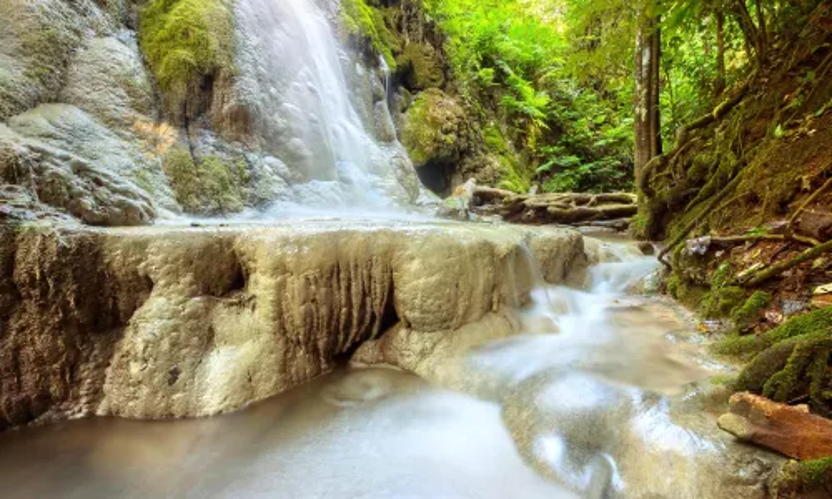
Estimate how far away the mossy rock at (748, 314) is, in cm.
291.0
